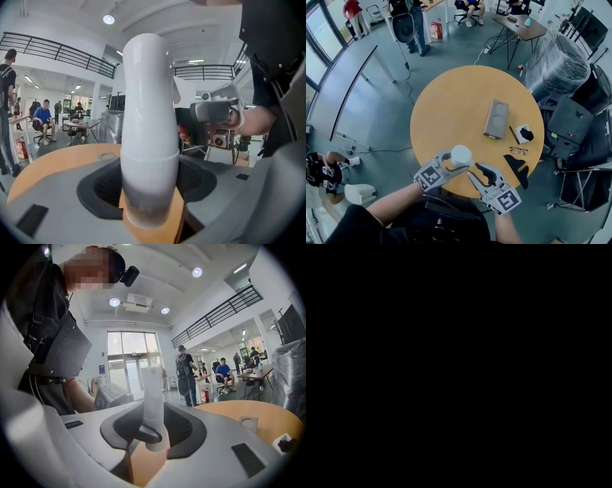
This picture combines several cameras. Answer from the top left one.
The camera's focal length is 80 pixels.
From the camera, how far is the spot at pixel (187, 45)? Relative to the camera, the spot at pixel (187, 45) sits at a depth of 489cm.
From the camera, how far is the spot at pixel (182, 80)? Relative to the camera, the spot at pixel (182, 80) sits at a depth of 294cm.
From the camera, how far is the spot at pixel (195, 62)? Relative to the camera, the spot at pixel (195, 62) sits at a depth of 646cm.
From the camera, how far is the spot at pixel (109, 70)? Relative to the camera, the spot at pixel (109, 70) sits at a depth of 469cm.
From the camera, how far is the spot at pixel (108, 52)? Relative to the camera, the spot at pixel (108, 52) sits at a depth of 517cm.
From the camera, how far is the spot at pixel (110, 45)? Relative to the camera, the spot at pixel (110, 45) sits at a depth of 398cm.
